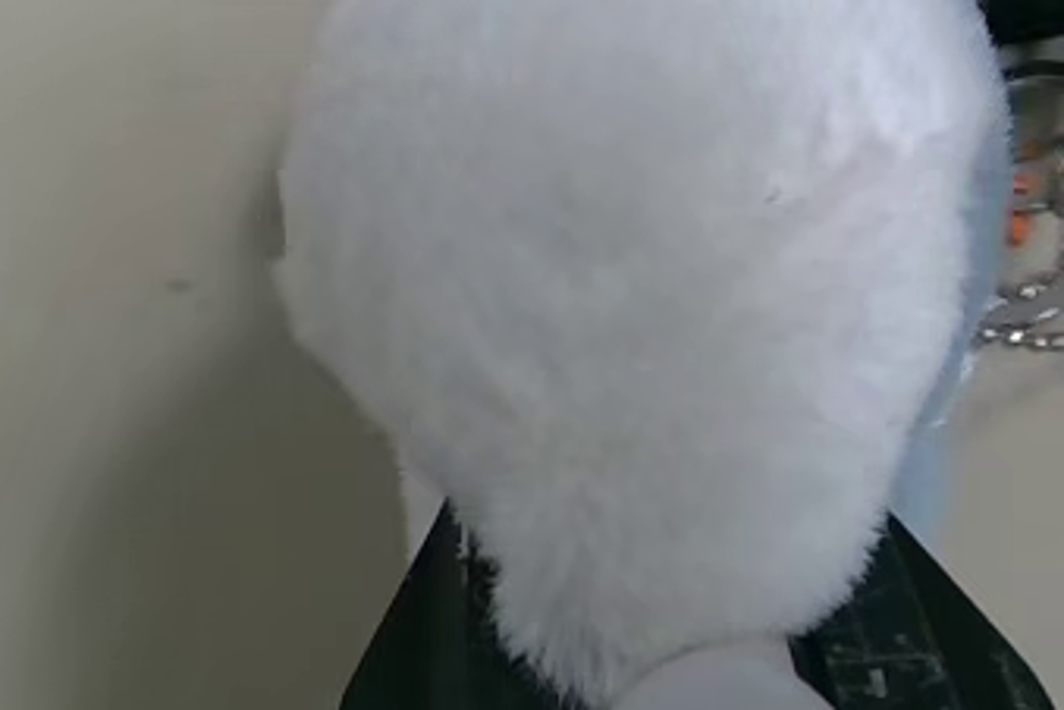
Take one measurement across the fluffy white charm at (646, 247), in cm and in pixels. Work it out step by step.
True span ≈ 4.1 cm
Opposite edges: (384, 425), (979, 22)
Span in pixels = sqrt((979 - 384)^2 + (425 - 22)^2) = 719 px
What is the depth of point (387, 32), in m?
0.073
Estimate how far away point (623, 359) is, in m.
0.065
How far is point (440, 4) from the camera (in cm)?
7.1
